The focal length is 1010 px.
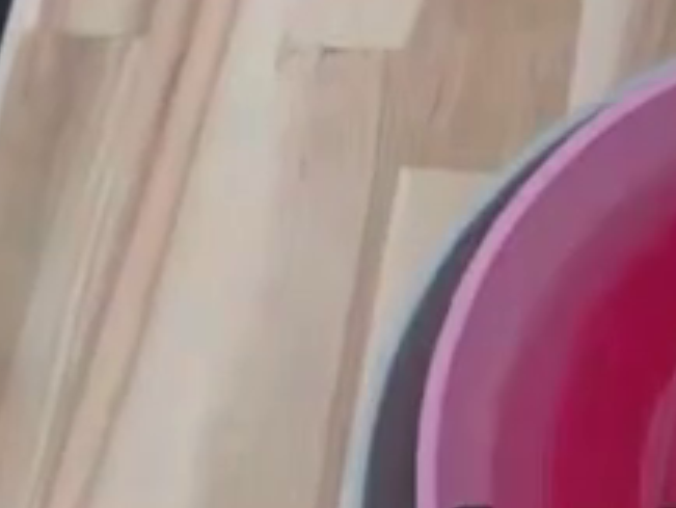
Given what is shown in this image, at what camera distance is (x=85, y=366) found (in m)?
0.298

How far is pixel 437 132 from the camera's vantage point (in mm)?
281

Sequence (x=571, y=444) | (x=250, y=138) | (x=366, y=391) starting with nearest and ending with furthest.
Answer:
1. (x=571, y=444)
2. (x=366, y=391)
3. (x=250, y=138)

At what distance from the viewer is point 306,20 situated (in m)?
0.309

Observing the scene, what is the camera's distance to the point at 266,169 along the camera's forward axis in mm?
297

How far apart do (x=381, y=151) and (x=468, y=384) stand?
0.131m

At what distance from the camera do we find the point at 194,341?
288 mm

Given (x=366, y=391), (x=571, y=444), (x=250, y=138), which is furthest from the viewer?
(x=250, y=138)

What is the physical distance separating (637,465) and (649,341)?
26mm

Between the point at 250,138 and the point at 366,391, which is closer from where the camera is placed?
the point at 366,391

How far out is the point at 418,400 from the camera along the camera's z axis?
0.549 ft

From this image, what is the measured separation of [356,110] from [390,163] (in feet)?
0.066

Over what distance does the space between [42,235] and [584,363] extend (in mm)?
193

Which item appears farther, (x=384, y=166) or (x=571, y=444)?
(x=384, y=166)

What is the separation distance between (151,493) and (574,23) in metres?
0.172

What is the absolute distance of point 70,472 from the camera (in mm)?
290

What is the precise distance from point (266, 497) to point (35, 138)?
138mm

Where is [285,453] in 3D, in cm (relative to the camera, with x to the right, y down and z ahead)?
(-1.3, 5.3, 26.7)

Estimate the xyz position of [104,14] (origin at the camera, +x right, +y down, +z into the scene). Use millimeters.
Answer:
(-71, -73, 337)

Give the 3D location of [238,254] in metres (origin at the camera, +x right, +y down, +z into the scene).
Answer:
(-0.027, 0.001, 0.292)

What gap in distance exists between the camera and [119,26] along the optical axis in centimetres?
33.3

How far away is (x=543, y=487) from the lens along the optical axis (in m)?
0.169

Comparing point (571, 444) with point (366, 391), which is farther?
point (366, 391)
